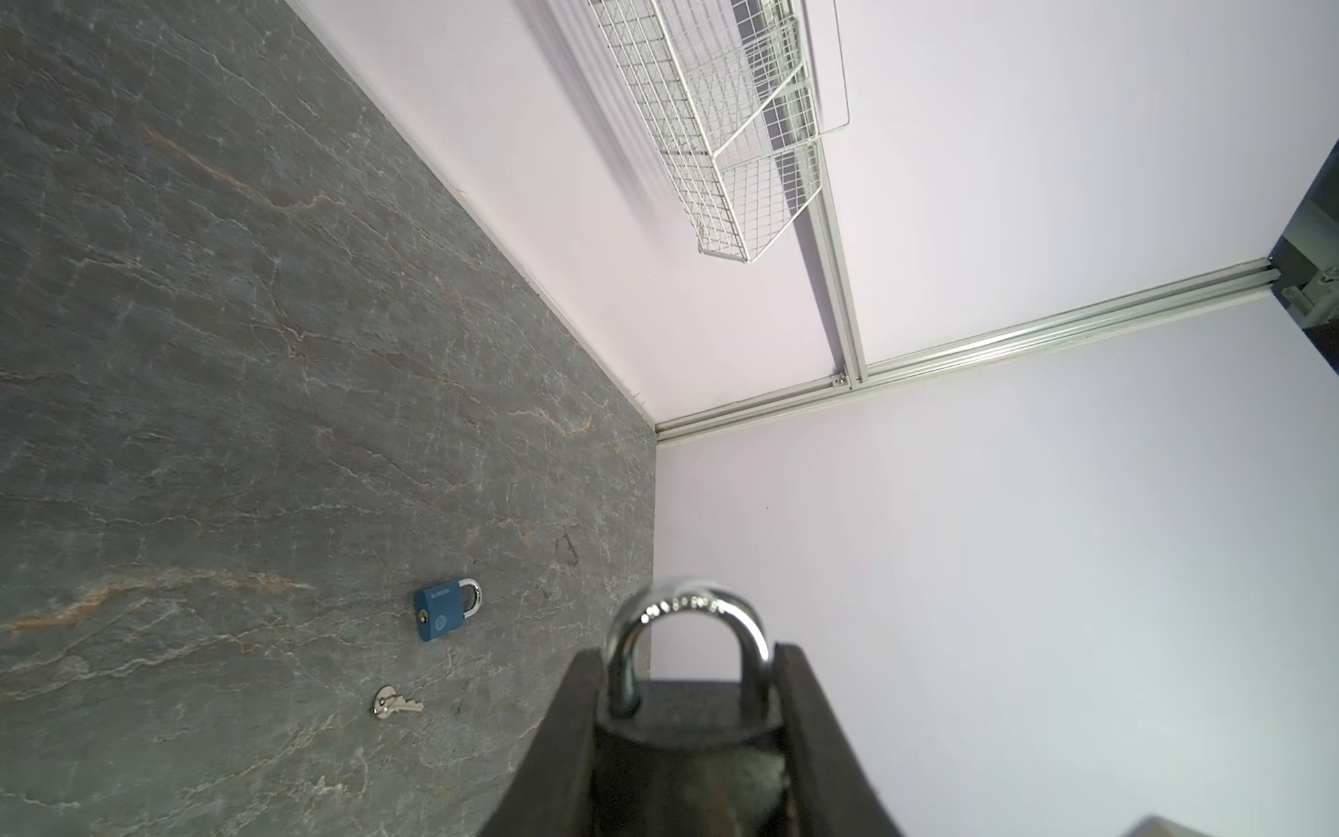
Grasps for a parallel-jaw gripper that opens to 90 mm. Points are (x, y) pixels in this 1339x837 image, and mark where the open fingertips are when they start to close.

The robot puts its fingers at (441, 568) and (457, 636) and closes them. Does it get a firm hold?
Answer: Yes

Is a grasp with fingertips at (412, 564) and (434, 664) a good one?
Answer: Yes

